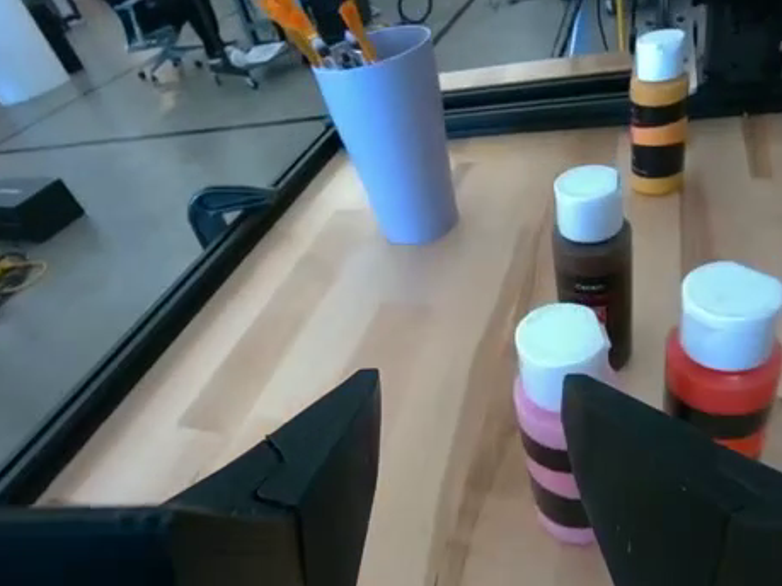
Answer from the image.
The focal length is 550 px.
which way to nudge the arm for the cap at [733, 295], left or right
right
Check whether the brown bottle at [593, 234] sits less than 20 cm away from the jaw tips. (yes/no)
Yes.
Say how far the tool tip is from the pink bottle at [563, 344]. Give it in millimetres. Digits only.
57
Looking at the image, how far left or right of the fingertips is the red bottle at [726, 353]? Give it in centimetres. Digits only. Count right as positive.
7.8
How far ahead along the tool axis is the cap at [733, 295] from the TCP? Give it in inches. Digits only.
2.0
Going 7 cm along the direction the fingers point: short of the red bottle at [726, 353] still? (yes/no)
No.
